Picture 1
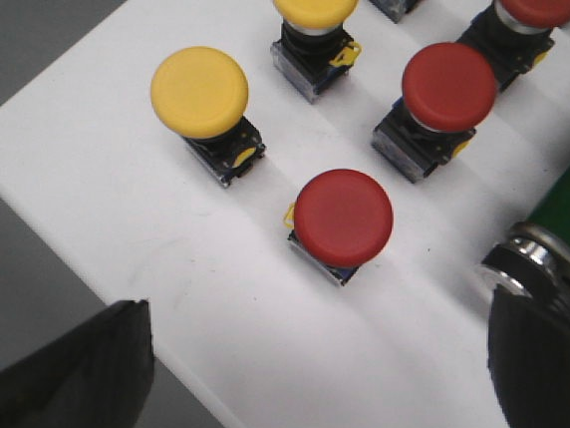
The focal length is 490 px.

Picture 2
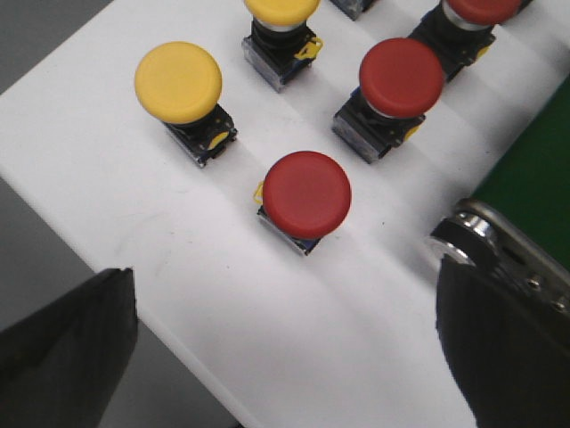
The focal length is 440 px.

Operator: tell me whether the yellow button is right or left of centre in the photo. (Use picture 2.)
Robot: left
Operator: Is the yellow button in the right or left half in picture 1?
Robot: left
